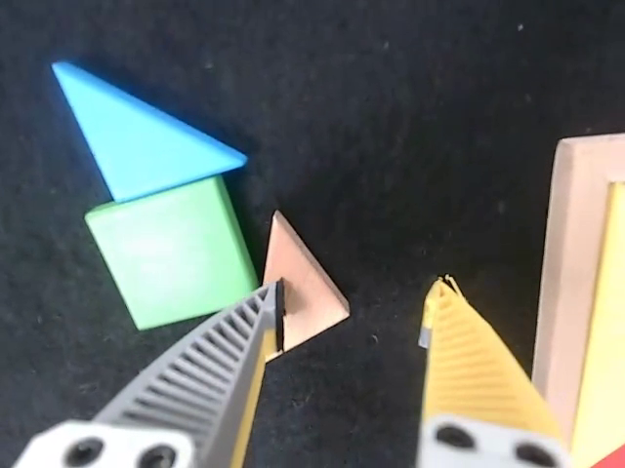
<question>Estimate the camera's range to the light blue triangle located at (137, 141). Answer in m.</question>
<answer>approx. 0.104m</answer>
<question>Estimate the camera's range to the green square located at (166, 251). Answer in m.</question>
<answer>approx. 0.112m</answer>
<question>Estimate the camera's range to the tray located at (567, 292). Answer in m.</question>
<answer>approx. 0.119m</answer>
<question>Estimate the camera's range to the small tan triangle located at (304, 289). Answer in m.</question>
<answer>approx. 0.122m</answer>
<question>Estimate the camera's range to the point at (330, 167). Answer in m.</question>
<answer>approx. 0.114m</answer>
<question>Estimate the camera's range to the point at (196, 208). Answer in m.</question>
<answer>approx. 0.108m</answer>
